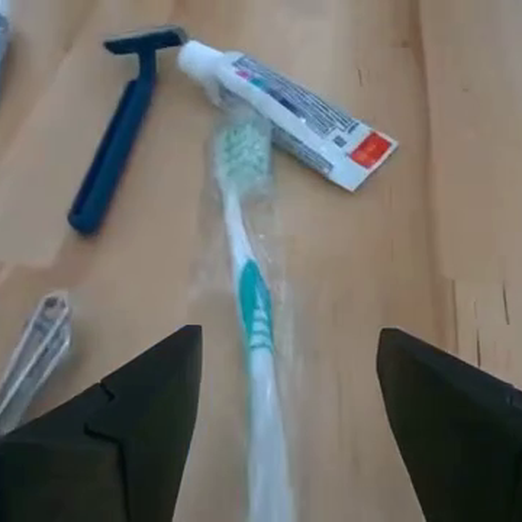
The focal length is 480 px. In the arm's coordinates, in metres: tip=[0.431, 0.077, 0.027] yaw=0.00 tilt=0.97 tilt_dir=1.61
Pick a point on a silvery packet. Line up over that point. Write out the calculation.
Silvery packet: pixel (28, 361)
Going straight down, the gripper lands at: (297, 403)
Offset right in the picture ~ -0.081 m
Offset up in the picture ~ 0.010 m
Picture right, in the arm's axes = (cos(yaw), sin(yaw)) = (cos(0.00), sin(0.00)) = (1.000, 0.000)
Picture up, in the arm's axes = (-sin(yaw), cos(yaw)) = (0.000, 1.000)
Move = offset right * picture right + offset up * picture up = -0.081 * (1.000, 0.000) + 0.010 * (0.000, 1.000) = (-0.081, 0.010) m
Target = tip + move = (0.431, 0.077) + (-0.081, 0.010) = (0.350, 0.087) m
Distance to move = sqrt((-0.081)**2 + 0.010**2) = 0.082 m
Lined up before moving (within 0.02 m)? 0.082 >= 0.02, so no
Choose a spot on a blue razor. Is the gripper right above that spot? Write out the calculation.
Blue razor: pixel (121, 134)
Going straight down, the gripper lands at: (297, 403)
Offset right in the picture ~ -0.069 m
Offset up in the picture ~ 0.111 m
Picture right, in the arm's axes = (cos(yaw), sin(yaw)) = (cos(0.00), sin(0.00)) = (1.000, 0.000)
Picture up, in the arm's axes = (-sin(yaw), cos(yaw)) = (0.000, 1.000)
Move = offset right * picture right + offset up * picture up = -0.069 * (1.000, 0.000) + 0.111 * (0.000, 1.000) = (-0.069, 0.111) m
Target = tip + move = (0.431, 0.077) + (-0.069, 0.111) = (0.362, 0.188) m
Distance to move = sqrt((-0.069)**2 + 0.111**2) = 0.131 m
Lined up (within 0.02 m)? 0.131 >= 0.02, so no
